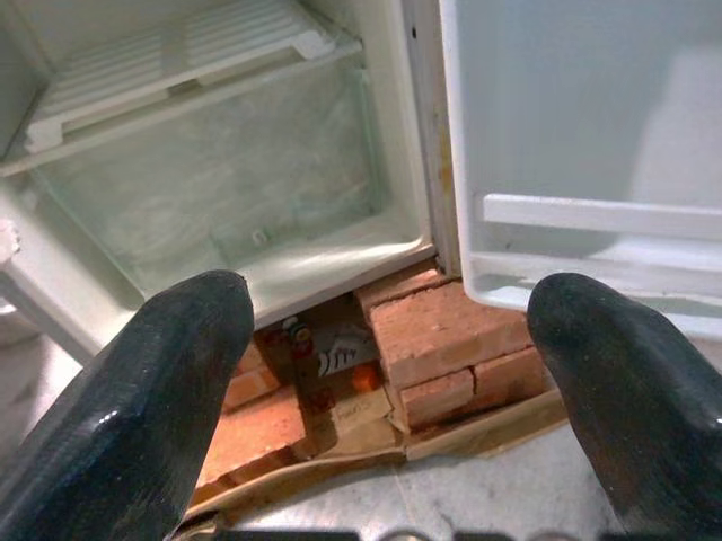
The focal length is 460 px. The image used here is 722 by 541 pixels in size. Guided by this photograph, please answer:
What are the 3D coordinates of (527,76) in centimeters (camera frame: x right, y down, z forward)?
(12.7, -15.2, 35.4)

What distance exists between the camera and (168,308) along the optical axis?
73 mm

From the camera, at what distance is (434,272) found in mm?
604

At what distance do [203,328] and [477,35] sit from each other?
0.290m

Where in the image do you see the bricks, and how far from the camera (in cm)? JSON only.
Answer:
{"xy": [440, 338], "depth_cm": 54.2}

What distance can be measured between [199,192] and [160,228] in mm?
65

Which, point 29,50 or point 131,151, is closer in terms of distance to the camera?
point 131,151

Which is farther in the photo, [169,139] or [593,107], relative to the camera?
[169,139]

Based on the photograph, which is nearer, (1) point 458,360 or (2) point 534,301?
(2) point 534,301

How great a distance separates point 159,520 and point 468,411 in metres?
0.609

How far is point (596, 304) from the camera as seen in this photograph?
80 mm

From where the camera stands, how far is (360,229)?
2.037ft

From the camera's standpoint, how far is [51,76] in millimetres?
551

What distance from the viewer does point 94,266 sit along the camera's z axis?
0.529 metres

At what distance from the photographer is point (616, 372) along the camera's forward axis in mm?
72

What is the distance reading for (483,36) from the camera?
0.297 meters

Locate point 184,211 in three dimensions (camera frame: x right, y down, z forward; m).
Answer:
(-0.216, -0.069, 0.540)

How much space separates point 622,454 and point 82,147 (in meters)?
0.519
